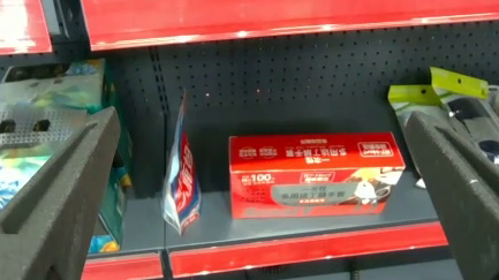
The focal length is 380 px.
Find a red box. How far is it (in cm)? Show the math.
Position in the image: (312, 174)
Edge pixels: (231, 178), (401, 172)
Size in the image = √((401 - 231)² + (178 - 172)²) = 170 px
Physical size ≈ 23.5 cm
Distance = focal length × physical size / size in the image = 380 × 23.5 / 170 = 52.5 cm
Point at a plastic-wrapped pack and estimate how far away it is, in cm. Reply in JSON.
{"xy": [461, 90], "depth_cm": 71.1}
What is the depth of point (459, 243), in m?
0.098
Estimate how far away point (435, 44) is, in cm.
70.0
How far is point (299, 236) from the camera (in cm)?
58.0
